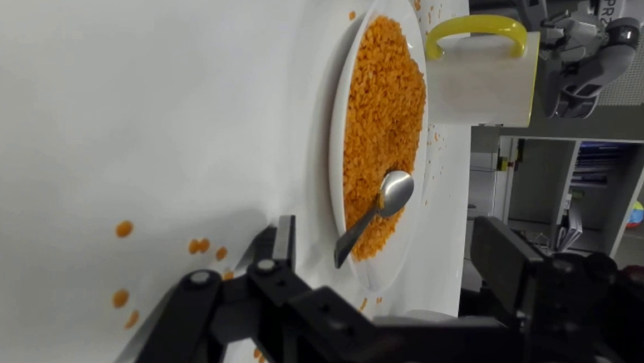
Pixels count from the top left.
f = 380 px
Input: Which is the far one, the white mug @ (476, 89) or the white plate @ (338, 153)?
A: the white mug B: the white plate
Output: A
Input: Figure out whether pixel (554, 183) or the metal spoon @ (397, 190) is nearer the camera.
A: the metal spoon @ (397, 190) B: pixel (554, 183)
Output: A
Input: In terms of distance from the camera, by what margin does pixel (250, 252) exceed pixel (0, 275)?
A: 4 cm B: 7 cm C: 13 cm D: 2 cm
Output: B
Input: whats closer to the camera pixel (103, 250) or pixel (333, 22)
A: pixel (103, 250) B: pixel (333, 22)
Output: A
Input: How far off is pixel (624, 180) from whoever took this picture?
A: 230 cm B: 52 cm C: 109 cm
Output: A
Input: If you measured straight from pixel (624, 180) to pixel (103, 250) with a ruler, what would you get?
A: 287 cm B: 148 cm
Output: A
Input: Let me know the depth of pixel (124, 167).
A: 9 cm B: 93 cm C: 20 cm D: 43 cm
Output: A
